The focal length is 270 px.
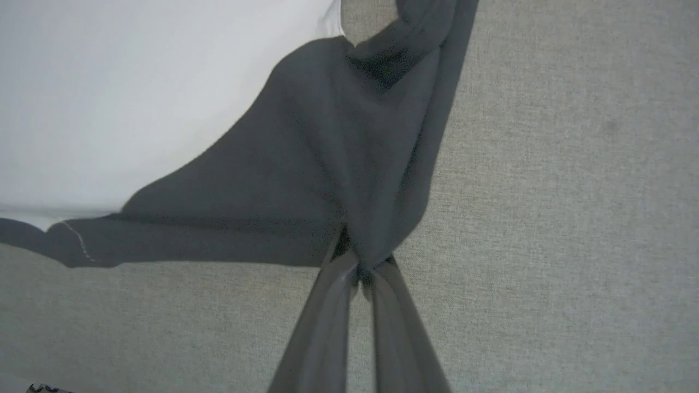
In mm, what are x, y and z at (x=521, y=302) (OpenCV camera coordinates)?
(109, 68, 167)

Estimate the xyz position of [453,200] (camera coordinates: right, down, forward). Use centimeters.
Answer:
(6.8, 0.4, 17.5)

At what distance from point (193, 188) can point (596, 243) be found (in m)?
0.261

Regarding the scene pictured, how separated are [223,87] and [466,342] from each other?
23.3cm

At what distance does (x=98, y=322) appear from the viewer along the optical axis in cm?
17.0

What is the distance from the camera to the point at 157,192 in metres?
0.174

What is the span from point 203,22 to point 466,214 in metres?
0.223

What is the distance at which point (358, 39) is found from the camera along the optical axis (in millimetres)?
175

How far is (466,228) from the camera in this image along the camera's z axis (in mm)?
173

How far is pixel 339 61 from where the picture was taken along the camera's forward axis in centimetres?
17.3

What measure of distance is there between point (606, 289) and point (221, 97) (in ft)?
0.921

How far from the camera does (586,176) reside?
0.168 meters

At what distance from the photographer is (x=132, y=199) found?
17.6cm

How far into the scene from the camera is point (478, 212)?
6.80 inches

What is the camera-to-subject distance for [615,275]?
6.42 inches

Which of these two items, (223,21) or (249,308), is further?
(223,21)

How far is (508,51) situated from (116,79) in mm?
272

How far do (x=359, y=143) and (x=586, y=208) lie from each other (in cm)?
15.1

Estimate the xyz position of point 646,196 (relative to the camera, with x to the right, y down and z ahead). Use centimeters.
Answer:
(19.2, 0.1, 16.4)
